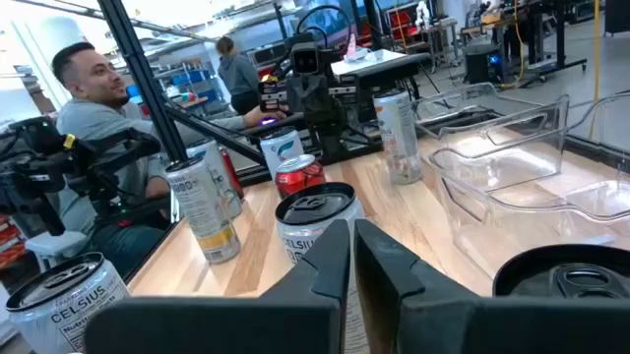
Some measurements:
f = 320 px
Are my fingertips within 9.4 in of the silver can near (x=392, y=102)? no
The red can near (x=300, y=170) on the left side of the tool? yes
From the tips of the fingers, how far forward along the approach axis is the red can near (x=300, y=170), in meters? 0.283 m
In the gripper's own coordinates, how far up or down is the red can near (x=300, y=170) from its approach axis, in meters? 0.075 m down
